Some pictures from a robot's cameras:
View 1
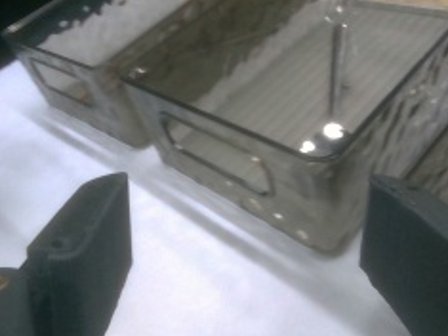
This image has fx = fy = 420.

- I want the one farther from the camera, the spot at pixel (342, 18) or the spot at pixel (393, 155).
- The spot at pixel (342, 18).
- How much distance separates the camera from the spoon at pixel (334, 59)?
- 34.3cm.
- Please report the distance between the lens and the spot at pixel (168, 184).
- 28.9cm.
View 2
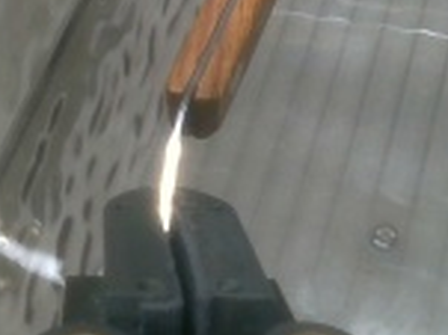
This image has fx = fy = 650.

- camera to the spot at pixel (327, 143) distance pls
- 20.7cm.
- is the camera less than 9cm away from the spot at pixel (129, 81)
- Nope.
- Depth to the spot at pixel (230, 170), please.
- 20.5cm.
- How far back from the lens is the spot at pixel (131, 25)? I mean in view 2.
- 17.2cm.
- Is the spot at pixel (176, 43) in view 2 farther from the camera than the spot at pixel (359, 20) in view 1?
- Nope.
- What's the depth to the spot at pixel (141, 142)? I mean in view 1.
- 31.9cm.
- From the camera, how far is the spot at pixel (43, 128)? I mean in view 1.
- 37.5cm.
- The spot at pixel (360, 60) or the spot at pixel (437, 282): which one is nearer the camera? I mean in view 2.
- The spot at pixel (437, 282).
